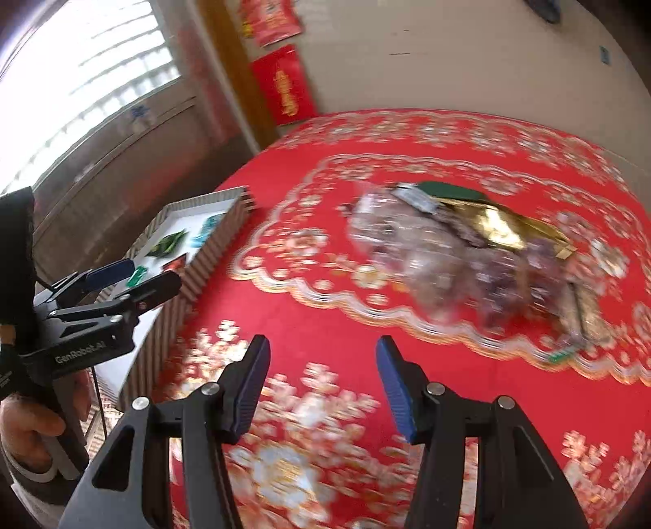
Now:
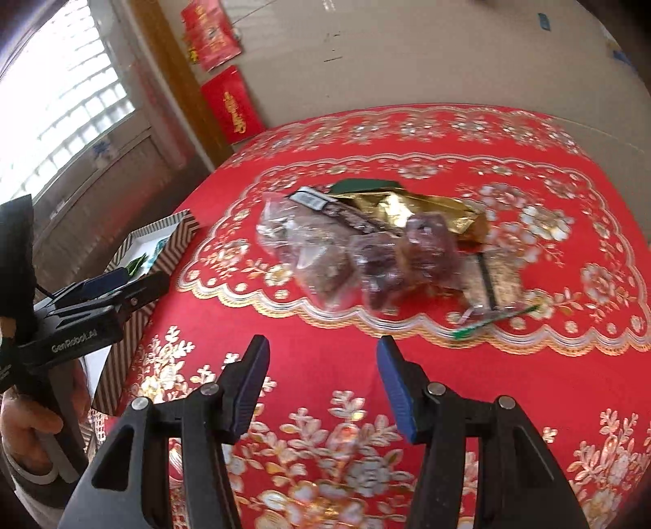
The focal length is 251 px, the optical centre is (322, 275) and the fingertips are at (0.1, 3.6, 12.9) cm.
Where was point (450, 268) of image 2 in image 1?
[554, 295]
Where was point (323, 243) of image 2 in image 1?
[435, 250]
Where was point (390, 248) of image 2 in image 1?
[512, 269]
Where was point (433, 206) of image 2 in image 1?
[529, 229]
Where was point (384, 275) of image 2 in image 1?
[505, 295]
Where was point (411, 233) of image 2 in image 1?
[532, 256]
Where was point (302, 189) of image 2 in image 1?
[402, 185]
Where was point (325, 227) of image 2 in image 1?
[436, 232]
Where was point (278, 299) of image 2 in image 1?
[373, 304]
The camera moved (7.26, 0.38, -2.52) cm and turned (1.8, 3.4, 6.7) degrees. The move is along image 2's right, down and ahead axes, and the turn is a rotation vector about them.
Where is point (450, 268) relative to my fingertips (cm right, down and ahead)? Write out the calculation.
Same point in image 1: (554, 295)
Lens distortion: too large to triangulate
Estimated depth ≈ 15.3 cm
Right of the camera ≈ 8.5 cm
Down from the camera ≈ -0.4 cm
From the fingertips = (right, down, depth) - fingertips = (8.5, -0.4, 15.3) - (0.1, 3.6, 12.9) = (8.4, -4.0, 2.4) cm
Between the fingers? no
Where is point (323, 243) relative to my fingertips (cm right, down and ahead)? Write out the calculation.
Same point in image 1: (435, 250)
Lens distortion: too large to triangulate
Estimated depth ≈ 20.6 cm
Right of the camera = (x - centre x) · depth / focal length = (323 - 322) · 20.6 / 251 = 0.1 cm
Down from the camera = (y - centre y) · depth / focal length = (243 - 275) · 20.6 / 251 = -2.6 cm
From the fingertips = (right, down, depth) - fingertips = (0.1, -2.6, 20.6) - (0.1, 3.6, 12.9) = (0.0, -6.2, 7.7) cm
Between the fingers? no
